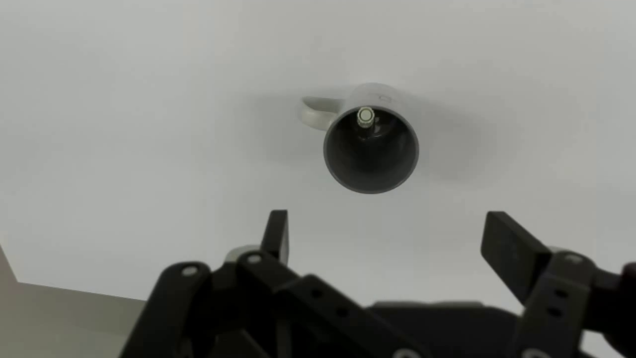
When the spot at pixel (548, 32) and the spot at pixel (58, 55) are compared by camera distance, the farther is the spot at pixel (58, 55).
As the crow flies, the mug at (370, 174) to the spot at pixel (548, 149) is twenty-two centimetres.
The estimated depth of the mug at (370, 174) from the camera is thirty-seven centimetres.
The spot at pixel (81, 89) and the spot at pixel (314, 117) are thirty-three centimetres apart.
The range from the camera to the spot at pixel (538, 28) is thirty-seven centimetres.
